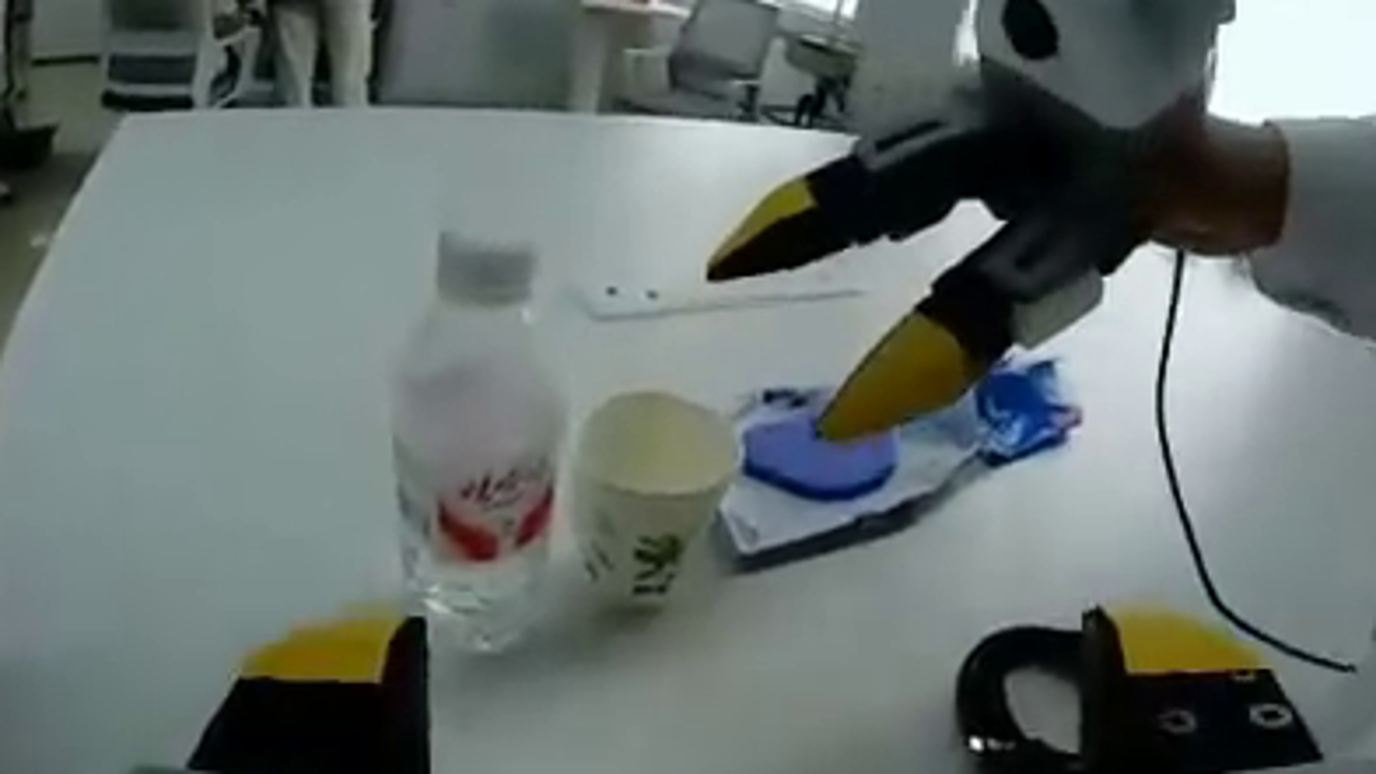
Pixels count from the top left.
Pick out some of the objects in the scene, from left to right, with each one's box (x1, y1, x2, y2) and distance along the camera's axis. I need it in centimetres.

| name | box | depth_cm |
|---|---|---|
| clear plastic bottle | [392, 231, 567, 651] | 21.6 |
| white power strip | [571, 263, 865, 322] | 57.1 |
| paper cup | [574, 392, 742, 606] | 30.0 |
| blue wet wipes pack | [721, 357, 1082, 567] | 40.5 |

